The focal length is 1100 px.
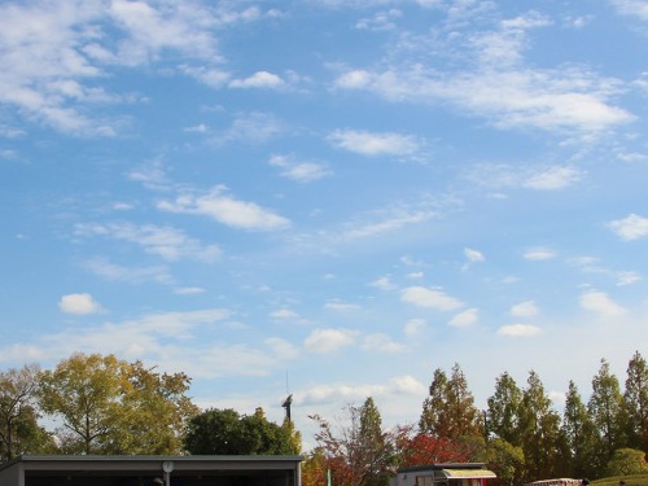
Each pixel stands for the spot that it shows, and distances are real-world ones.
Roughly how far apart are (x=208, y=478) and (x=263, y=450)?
94.7 ft

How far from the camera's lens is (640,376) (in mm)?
80305

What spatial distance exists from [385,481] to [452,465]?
33700 millimetres

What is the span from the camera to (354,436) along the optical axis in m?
78.2

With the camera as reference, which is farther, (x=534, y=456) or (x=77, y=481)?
(x=534, y=456)

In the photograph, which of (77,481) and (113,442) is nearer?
(77,481)

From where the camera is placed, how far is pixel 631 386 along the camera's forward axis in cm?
8047

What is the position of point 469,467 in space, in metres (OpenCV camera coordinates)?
(5.90, 9.16, 45.54)

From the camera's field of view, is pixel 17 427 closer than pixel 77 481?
No

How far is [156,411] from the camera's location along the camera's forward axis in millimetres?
74814

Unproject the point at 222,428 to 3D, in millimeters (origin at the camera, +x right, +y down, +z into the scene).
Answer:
(-7008, 12789, 75366)

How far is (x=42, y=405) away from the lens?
72197 millimetres

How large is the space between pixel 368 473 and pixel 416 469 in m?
33.6

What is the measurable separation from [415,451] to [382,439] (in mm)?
4628

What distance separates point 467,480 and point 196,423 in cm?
3682

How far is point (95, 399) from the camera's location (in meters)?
72.0

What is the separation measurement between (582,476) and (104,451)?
32.3 meters

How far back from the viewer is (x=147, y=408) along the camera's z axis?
7451cm

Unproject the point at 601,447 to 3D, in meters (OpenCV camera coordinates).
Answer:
(19.00, 14.14, 77.81)

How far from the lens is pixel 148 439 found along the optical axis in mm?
73159

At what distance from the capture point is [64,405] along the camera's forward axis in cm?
7198
